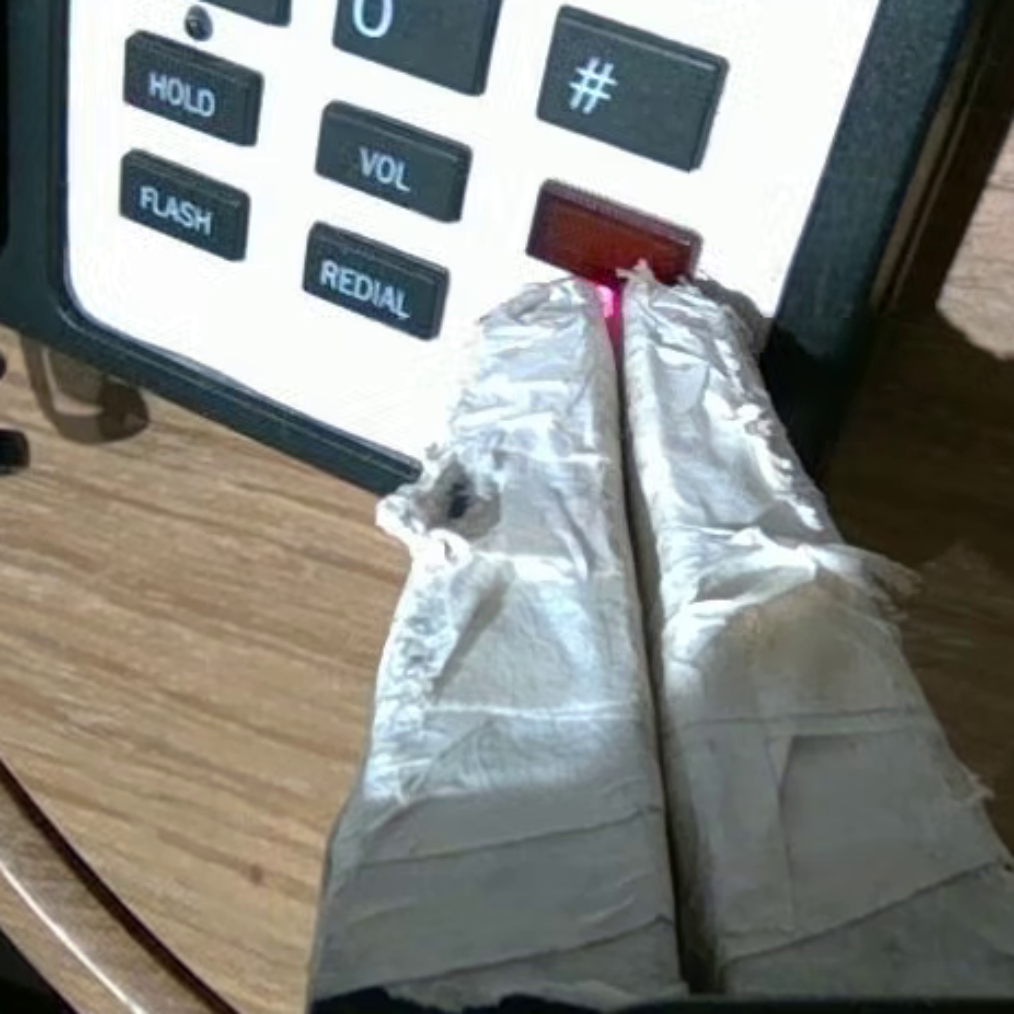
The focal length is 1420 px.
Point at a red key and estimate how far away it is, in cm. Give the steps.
Location: (609, 231)
Endpoints: (534, 216), (692, 275)
Apparent size = √((692 − 534)² + (275 − 216)²) = 169 px
True size ≈ 1.5 cm
Distance = focal length × true size ÷ apparent size = 1420 × 1.5 ÷ 169 = 12.6 cm
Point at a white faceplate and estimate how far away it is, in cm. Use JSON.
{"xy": [828, 58], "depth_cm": 10.7}
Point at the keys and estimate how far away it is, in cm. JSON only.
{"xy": [419, 18], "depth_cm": 11.9}
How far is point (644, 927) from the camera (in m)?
0.073
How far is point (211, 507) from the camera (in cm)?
19.2
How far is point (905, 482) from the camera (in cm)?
15.5
